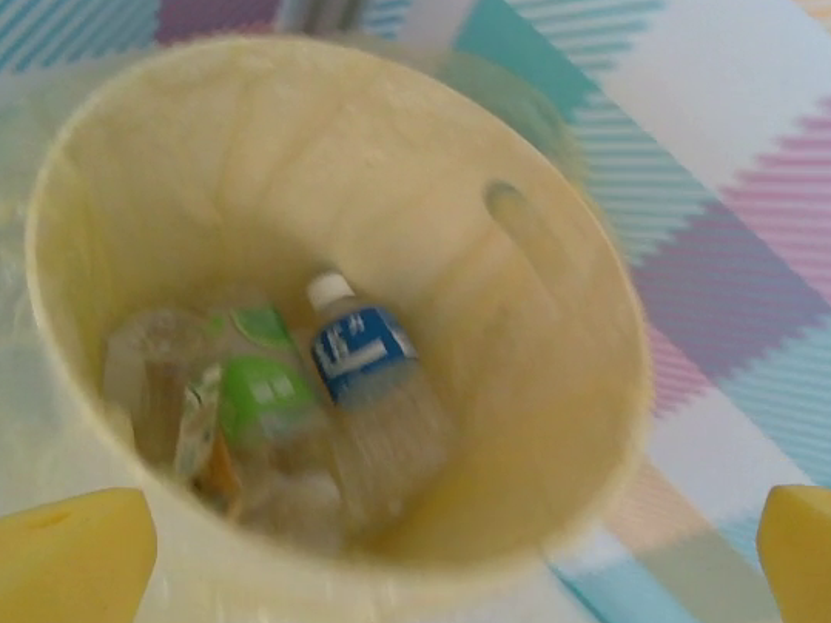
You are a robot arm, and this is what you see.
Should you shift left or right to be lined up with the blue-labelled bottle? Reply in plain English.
It's left for the blue-labelled bottle.
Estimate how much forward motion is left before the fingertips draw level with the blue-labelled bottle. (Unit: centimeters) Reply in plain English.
25.3 cm from the fingertips.
